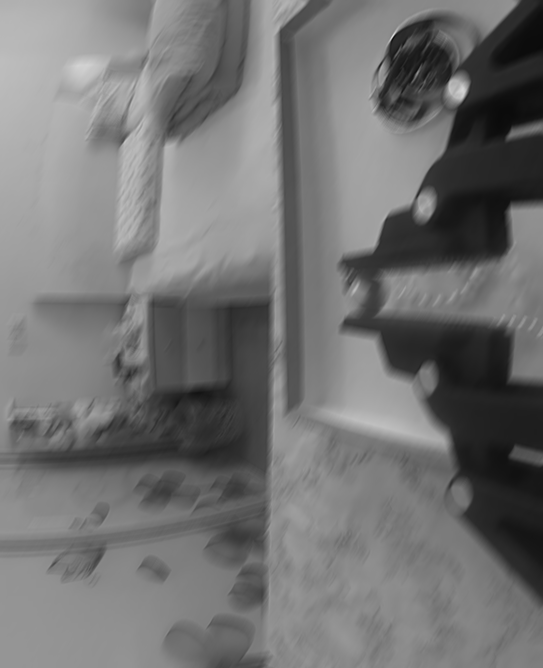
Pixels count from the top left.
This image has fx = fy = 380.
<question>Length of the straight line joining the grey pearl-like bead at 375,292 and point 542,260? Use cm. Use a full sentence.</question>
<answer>The distance separating the grey pearl-like bead at 375,292 and point 542,260 is roughly 9.9 cm.</answer>
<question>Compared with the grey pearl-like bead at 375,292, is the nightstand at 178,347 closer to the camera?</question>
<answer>no</answer>
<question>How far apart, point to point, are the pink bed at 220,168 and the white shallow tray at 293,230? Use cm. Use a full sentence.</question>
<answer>The Euclidean distance from the pink bed at 220,168 to the white shallow tray at 293,230 measures 95.8 cm.</answer>
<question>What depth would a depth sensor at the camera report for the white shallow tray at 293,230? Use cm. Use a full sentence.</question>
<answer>From the lens, the white shallow tray at 293,230 is about 27.5 cm away.</answer>
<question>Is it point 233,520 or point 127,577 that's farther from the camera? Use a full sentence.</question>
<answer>Of point 233,520 and point 127,577, the one sitting further away is point 233,520.</answer>
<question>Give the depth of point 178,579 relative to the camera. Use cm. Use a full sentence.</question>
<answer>The range from the camera to point 178,579 is 101.5 cm.</answer>
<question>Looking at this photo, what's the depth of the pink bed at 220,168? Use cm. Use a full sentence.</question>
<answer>The pink bed at 220,168 appears at a camera distance of 110.8 cm.</answer>
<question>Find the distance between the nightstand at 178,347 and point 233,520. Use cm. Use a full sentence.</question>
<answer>The distance from the nightstand at 178,347 to point 233,520 is 87.9 cm.</answer>
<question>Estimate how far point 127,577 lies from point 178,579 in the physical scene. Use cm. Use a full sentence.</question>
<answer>A string stretched from point 178,579 to point 127,577 would measure 16.7 cm.</answer>
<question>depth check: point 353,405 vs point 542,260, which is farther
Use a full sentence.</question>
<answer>Between point 353,405 and point 542,260, the one lying at greater depth is point 353,405.</answer>
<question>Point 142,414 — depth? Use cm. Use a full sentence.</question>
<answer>From the lens, point 142,414 is about 188.5 cm away.</answer>
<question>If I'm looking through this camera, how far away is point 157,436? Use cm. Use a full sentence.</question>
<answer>From the lens, point 157,436 is about 197.3 cm away.</answer>
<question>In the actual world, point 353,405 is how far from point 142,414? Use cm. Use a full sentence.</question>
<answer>Going straight from point 353,405 to point 142,414 covers 181.9 cm.</answer>
